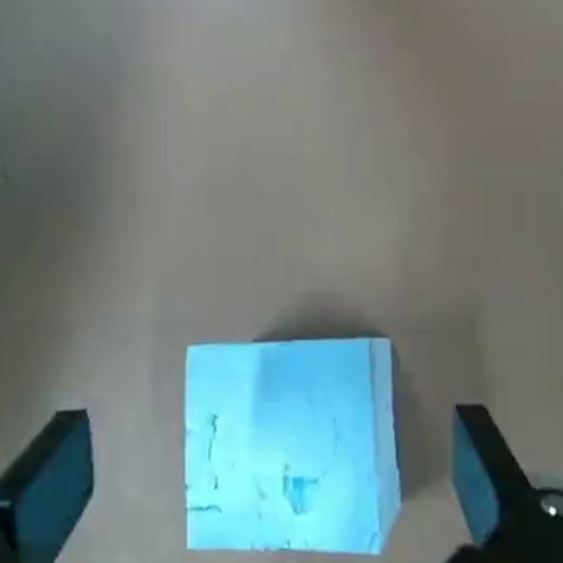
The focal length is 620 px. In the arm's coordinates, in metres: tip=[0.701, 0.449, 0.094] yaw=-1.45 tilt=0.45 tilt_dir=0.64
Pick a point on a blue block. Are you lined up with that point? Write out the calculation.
Blue block: at (290, 420)
Where the gripper would land: (302, 406)
Offset right in the picture ≈ -0.004 m
Offset up in the picture ≈ -0.005 m
Picture right, in the arm's axes = (cos(yaw), sin(yaw)) = (cos(-1.45), sin(-1.45)) = (0.121, -0.993)
Picture up, in the arm's axes = (-sin(yaw), cos(yaw)) = (0.993, 0.121)
Move = offset right · picture right + offset up · picture up = -0.004 · (0.121, -0.993) + (-0.005) · (0.993, 0.121) = (-0.005, 0.003) m
New position = tip + move = (0.701, 0.449) + (-0.005, 0.003) = (0.696, 0.452) m
Distance to move = √((-0.005)² + 0.003²) = 0.006 m
Lined up (within 0.02 m)? 0.006 < 0.02, so yes
